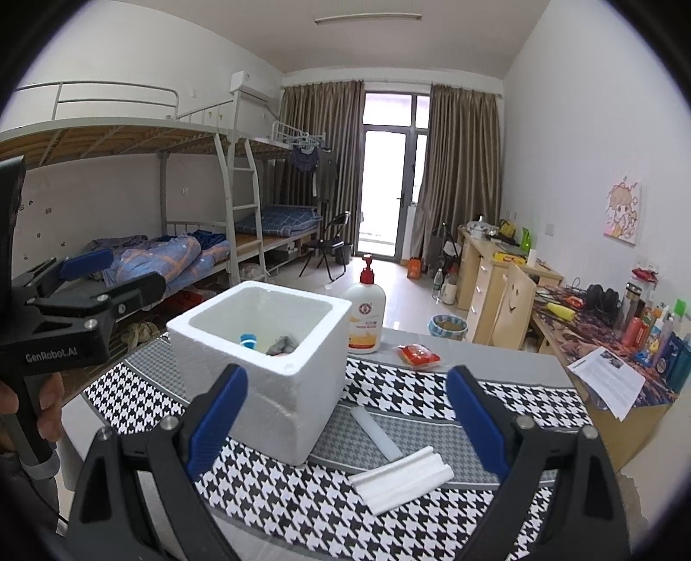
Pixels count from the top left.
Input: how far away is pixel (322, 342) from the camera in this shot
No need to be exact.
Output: 26cm
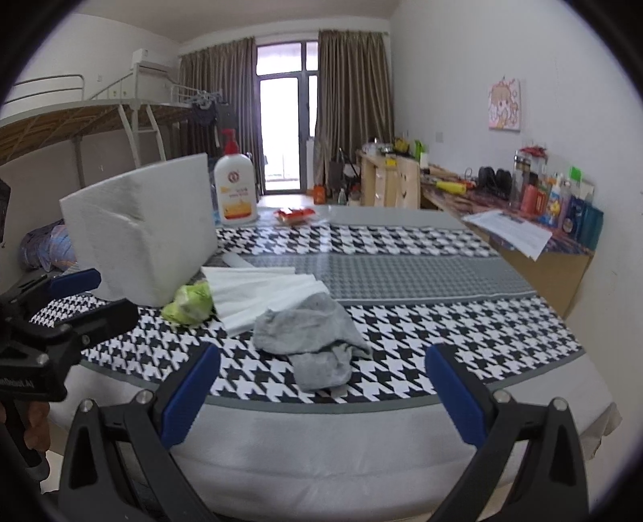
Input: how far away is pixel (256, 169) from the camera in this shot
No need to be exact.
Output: 347cm
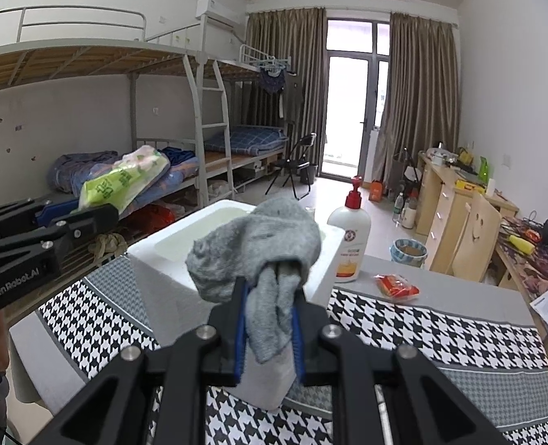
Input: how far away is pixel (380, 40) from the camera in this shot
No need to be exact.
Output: 271cm
